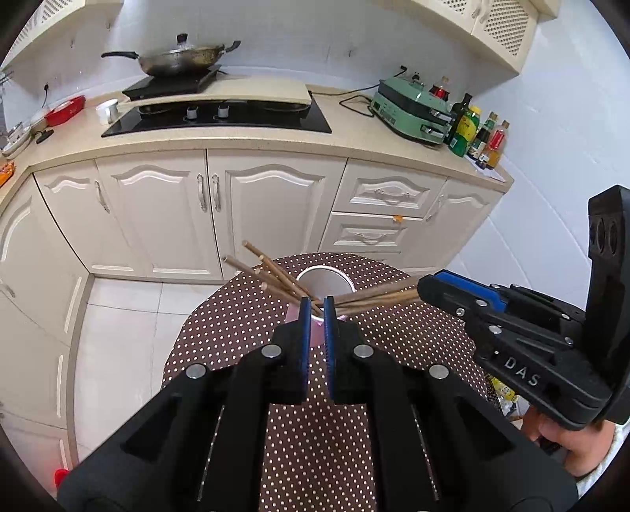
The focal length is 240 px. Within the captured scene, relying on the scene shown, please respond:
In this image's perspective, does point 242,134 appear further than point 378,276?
Yes

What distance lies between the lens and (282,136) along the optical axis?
0.601m

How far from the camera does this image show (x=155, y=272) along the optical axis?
0.947 metres

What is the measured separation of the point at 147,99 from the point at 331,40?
790 millimetres

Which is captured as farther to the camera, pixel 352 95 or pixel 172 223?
pixel 352 95

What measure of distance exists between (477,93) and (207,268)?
64.41 inches

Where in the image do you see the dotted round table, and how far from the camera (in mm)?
(236, 323), 350 mm

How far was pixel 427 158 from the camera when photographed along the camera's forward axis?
0.731 metres

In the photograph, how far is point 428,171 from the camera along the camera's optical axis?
2.427 feet

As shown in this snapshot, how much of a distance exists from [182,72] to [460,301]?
2.932ft

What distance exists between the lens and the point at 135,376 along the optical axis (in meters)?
0.710

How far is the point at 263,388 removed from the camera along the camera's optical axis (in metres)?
0.061

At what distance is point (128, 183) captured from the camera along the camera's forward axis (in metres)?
0.581

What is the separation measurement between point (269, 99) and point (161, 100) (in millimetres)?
340

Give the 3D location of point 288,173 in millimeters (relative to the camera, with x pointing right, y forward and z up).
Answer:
(-83, 684, 203)

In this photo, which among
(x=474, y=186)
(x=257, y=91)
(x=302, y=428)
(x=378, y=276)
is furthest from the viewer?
(x=474, y=186)

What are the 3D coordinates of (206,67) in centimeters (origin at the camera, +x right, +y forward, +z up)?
(-36.4, 59.0, 58.3)

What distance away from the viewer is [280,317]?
37.3 centimetres
